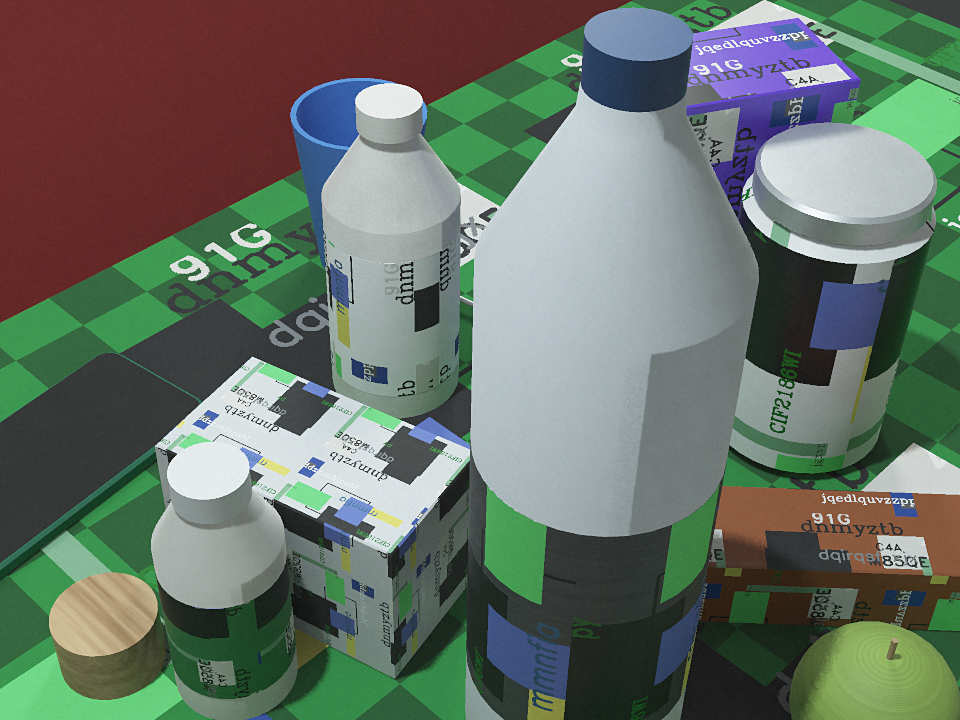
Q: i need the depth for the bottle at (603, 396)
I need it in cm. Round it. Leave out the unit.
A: 44
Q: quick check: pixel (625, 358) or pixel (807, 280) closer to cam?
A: pixel (625, 358)
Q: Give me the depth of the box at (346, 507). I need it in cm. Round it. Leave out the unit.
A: 59
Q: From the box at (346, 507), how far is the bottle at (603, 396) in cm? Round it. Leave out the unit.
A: 18
